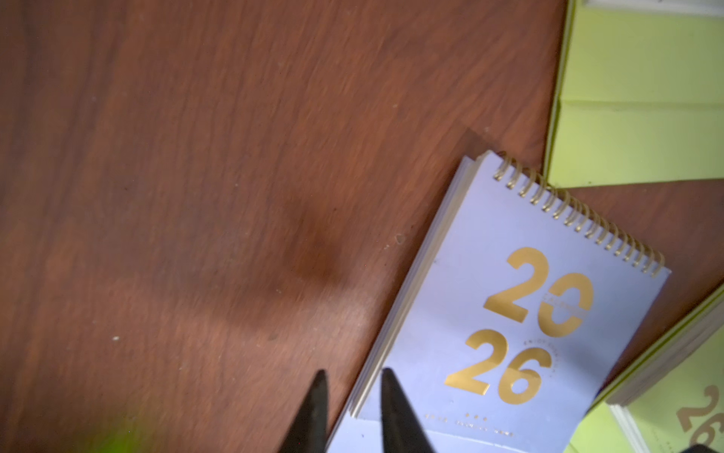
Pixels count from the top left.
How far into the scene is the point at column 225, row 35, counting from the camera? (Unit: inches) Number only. 3.7
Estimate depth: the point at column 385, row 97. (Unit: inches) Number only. 4.3
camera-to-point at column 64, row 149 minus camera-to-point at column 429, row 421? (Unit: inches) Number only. -2.0
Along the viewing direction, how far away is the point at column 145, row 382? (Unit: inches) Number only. 4.7
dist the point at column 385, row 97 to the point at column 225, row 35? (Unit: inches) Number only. 2.6
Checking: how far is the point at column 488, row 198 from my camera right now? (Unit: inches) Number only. 4.7
